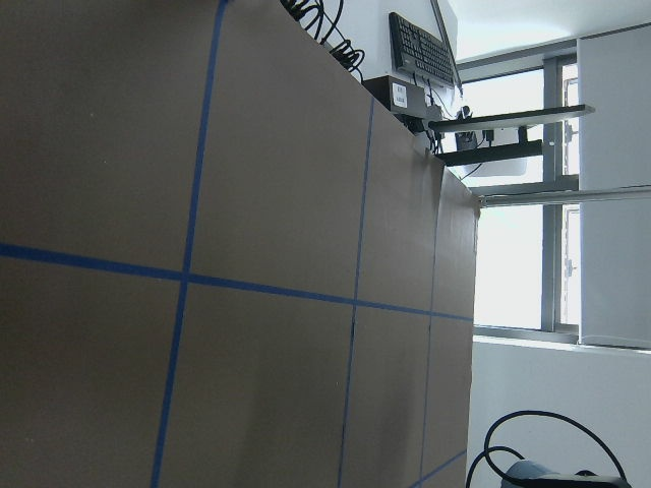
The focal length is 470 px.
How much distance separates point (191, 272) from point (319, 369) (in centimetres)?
30.3

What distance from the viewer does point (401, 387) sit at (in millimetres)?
980

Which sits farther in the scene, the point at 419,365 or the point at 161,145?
the point at 419,365

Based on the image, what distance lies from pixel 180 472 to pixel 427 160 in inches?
33.13

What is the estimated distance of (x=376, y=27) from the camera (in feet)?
4.503

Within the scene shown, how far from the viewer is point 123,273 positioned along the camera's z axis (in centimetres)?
47.4

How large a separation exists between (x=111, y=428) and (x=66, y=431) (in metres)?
0.045

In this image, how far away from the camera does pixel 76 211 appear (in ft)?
1.429

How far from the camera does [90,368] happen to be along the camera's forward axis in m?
0.446

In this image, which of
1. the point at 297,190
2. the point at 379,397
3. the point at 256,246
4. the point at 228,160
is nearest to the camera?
the point at 228,160

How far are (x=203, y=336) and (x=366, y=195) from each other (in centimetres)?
43.5

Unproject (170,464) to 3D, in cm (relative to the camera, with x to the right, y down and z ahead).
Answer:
(-17.0, 24.0, 51.8)

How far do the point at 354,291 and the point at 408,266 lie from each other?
0.731ft

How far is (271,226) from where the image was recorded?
0.658m

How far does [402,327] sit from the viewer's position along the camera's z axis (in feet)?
3.232

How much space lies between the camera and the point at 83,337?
440mm

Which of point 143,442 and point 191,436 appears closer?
point 143,442

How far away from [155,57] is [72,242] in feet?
0.711

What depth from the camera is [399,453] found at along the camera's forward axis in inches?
38.38

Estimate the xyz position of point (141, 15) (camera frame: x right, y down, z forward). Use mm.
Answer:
(-191, -240, 490)

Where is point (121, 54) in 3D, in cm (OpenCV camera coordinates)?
(-20.4, -19.2, 47.1)

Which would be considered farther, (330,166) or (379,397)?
(379,397)

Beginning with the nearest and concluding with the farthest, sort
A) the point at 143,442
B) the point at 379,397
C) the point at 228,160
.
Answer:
the point at 143,442 < the point at 228,160 < the point at 379,397
